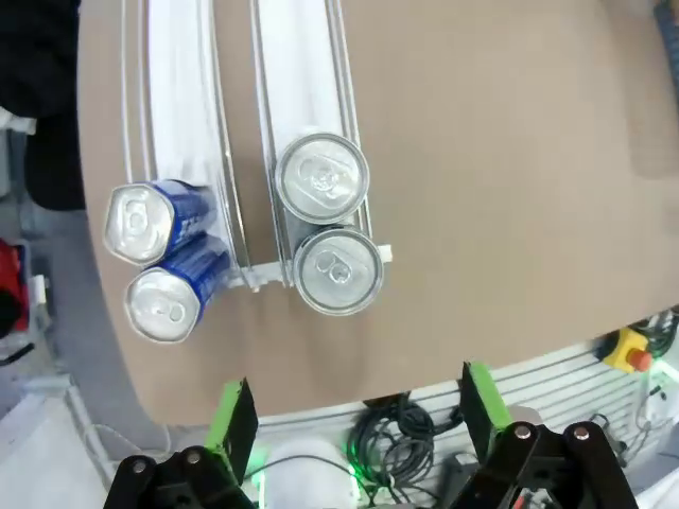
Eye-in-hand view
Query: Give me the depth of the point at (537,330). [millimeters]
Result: 420 millimeters
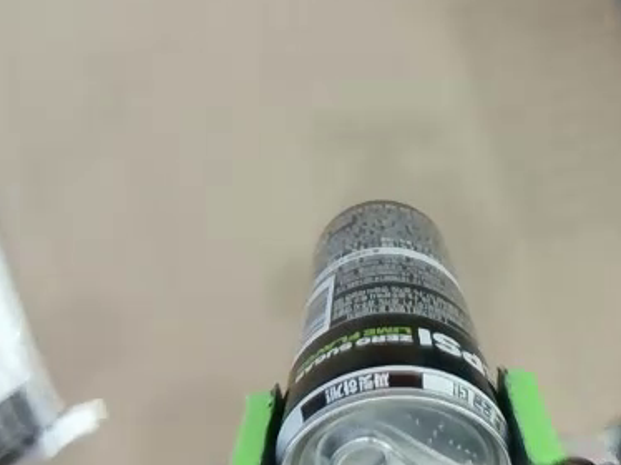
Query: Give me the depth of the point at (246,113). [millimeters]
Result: 421 millimeters
